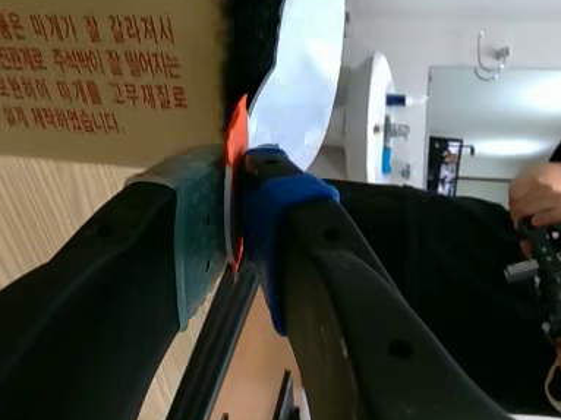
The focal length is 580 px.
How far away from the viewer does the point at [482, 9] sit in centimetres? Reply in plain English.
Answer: 221 cm or so.
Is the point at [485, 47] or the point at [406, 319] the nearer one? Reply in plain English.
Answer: The point at [406, 319], by the look of it.
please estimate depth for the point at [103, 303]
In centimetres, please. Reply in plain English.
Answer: The point at [103, 303] sits about 8 cm away.
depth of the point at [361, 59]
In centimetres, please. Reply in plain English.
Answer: Somewhere near 249 cm.
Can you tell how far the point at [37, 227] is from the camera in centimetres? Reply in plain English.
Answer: 23 cm, roughly.
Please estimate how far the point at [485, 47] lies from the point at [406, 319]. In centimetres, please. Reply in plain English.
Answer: Somewhere around 251 cm.
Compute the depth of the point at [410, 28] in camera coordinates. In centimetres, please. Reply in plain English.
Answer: Its depth is about 241 cm.
